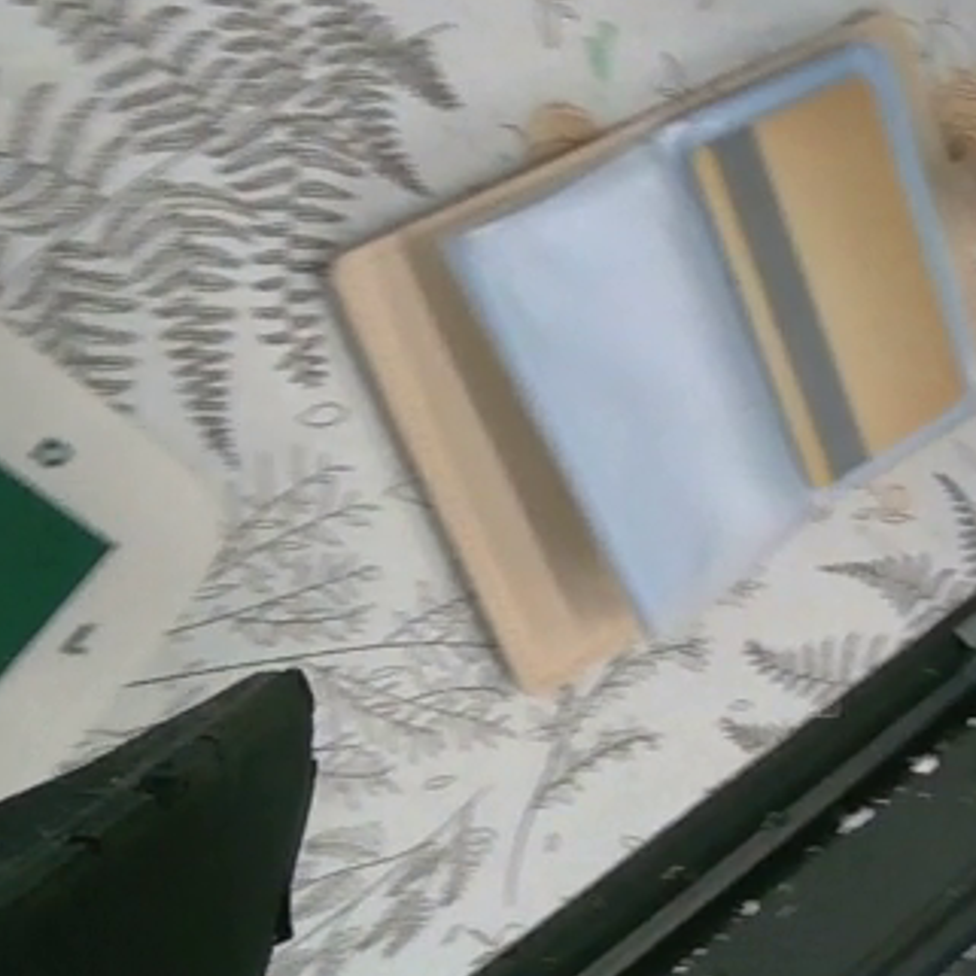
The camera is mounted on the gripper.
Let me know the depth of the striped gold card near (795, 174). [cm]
30.0
